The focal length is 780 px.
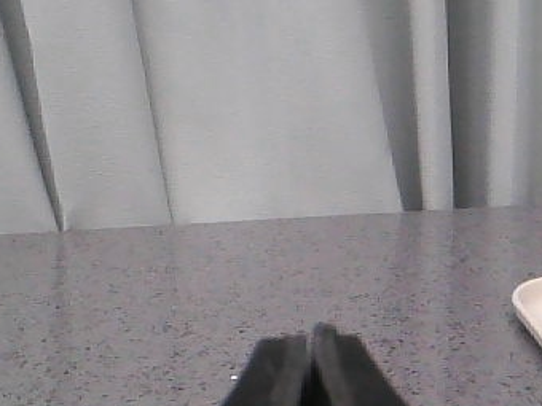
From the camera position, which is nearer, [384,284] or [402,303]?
[402,303]

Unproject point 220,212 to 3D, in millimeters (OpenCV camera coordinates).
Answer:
(-41, 8, 642)

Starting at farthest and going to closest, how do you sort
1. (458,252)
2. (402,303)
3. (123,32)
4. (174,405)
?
(123,32)
(458,252)
(402,303)
(174,405)

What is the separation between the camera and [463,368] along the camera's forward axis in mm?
368

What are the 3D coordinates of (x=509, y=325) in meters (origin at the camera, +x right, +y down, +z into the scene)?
(0.127, 0.065, 0.411)

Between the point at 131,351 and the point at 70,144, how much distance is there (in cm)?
24.8

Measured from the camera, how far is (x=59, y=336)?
0.441 meters

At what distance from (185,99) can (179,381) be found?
0.983 feet

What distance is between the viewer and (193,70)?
620mm

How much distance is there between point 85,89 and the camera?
0.602 m

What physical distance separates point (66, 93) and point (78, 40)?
41mm

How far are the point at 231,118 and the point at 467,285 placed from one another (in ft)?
0.808

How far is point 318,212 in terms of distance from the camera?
2.095 feet

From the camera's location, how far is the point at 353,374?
0.101m

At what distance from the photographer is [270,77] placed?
0.615 meters

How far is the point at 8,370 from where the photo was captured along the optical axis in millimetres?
403

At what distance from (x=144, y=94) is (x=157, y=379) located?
0.290 metres

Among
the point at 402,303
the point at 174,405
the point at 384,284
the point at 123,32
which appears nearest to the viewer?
the point at 174,405

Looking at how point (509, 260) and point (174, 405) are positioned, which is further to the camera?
point (509, 260)

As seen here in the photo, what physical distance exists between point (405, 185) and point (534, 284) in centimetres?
22.8

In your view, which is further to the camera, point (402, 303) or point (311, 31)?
point (311, 31)

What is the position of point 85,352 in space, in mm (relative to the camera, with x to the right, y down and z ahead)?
(-98, 79, 418)

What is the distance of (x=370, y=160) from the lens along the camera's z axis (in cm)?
62.8
